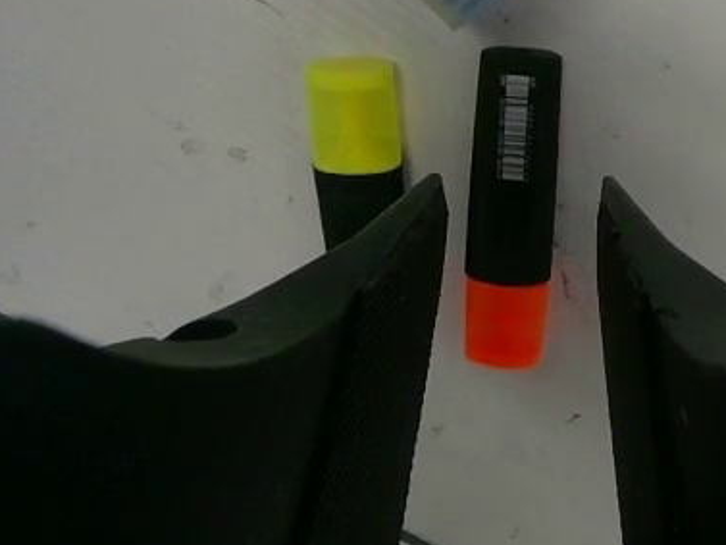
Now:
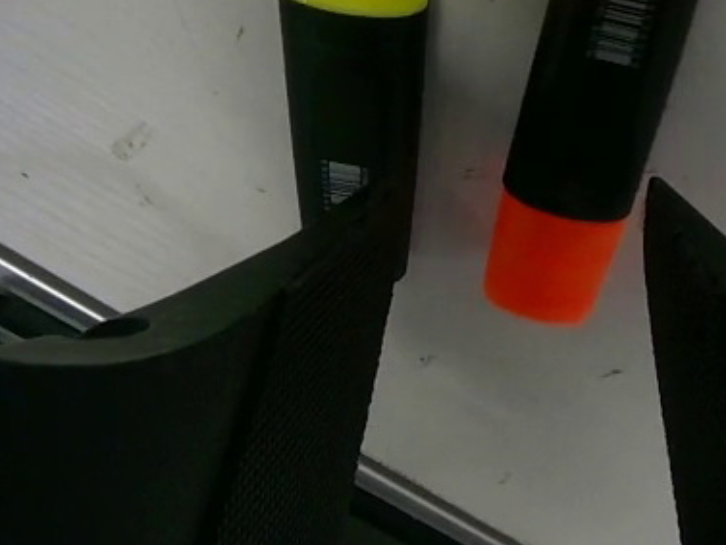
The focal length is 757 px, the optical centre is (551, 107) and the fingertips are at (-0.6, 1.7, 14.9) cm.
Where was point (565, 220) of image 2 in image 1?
[509, 288]
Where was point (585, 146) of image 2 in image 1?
[510, 235]
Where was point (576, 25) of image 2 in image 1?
[489, 161]
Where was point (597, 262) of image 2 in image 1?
[537, 315]
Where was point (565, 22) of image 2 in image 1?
[482, 160]
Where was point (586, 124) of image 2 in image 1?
[507, 220]
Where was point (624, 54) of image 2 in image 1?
[519, 174]
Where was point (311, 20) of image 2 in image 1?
[337, 182]
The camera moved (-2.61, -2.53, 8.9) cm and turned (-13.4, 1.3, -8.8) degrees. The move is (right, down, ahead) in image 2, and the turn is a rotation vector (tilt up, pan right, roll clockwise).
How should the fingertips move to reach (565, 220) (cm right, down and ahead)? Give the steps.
Match in image 1: (509, 288)
Lens distortion: small
Without the rotation = (509, 288) rotated by (13.4, -1.3, 8.8) degrees = (480, 99)
Disparity in y = 99 - 220 = -121 px
Pixels from centre = 99 - 107 = -8 px
Depth = (focal length · move down - pixels from centre · move ahead) / disparity = (757 · (-2.53) - (-8) · 8.9) / (-121) = (-1915.21 - (-71.2)) / (-121) = -1844.01 / (-121) = 15.2 cm
Right of the camera = (x - centre x) · depth / focal length = (565 - 551) · 15.2 / 757 = 0.3 cm
Down from the camera = (y - centre y) · depth / focal length = (220 - 107) · 15.2 / 757 = 2.3 cm
From the fingertips = (right, down, depth) - fingertips = (0.3, 2.3, 15.2) - (-0.6, 1.7, 14.9) = (0.9, 0.6, 0.3) cm
Would the fingertips close on that exact spot? yes
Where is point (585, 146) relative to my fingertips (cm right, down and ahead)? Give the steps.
Match in image 1: (510, 235)
Lens distortion: small
Without the rotation = (510, 235) rotated by (13.4, -1.3, 8.8) degrees = (488, 48)
Disparity in y = 48 - 146 = -98 px
Pixels from centre = 48 - 107 = -59 px
Depth = (focal length · move down - pixels from centre · move ahead) / disparity = (757 · (-2.53) - (-59) · 8.9) / (-98) = (-1915.21 - (-525.1)) / (-98) = -1390.11 / (-98) = 14.2 cm
Right of the camera = (x - centre x) · depth / focal length = (585 - 551) · 14.2 / 757 = 0.6 cm
Down from the camera = (y - centre y) · depth / focal length = (146 - 107) · 14.2 / 757 = 0.7 cm
From the fingertips = (right, down, depth) - fingertips = (0.6, 0.7, 14.2) - (-0.6, 1.7, 14.9) = (1.2, -1.0, -0.7) cm
Would the fingertips close on that exact spot? maybe
